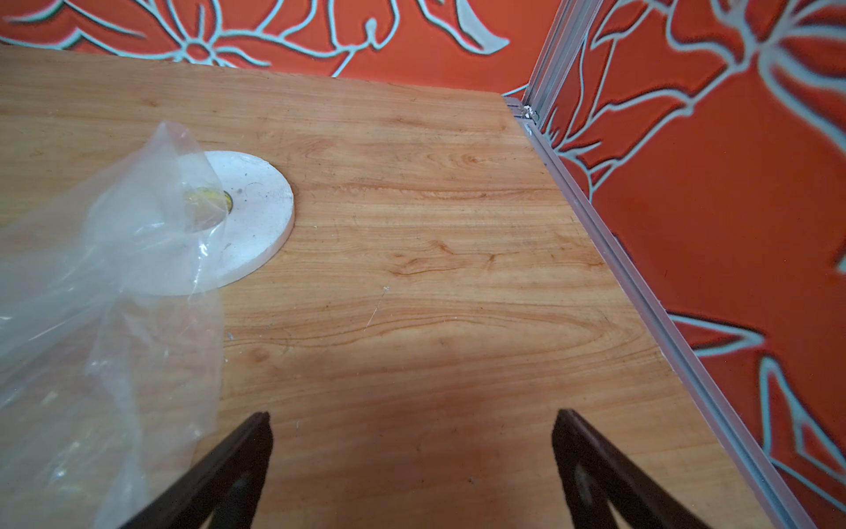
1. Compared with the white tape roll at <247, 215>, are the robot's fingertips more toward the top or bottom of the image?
Bottom
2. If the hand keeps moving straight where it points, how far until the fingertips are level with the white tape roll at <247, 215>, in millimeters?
Around 137 mm
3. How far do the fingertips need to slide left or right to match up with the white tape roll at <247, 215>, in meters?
Left: 0.120 m
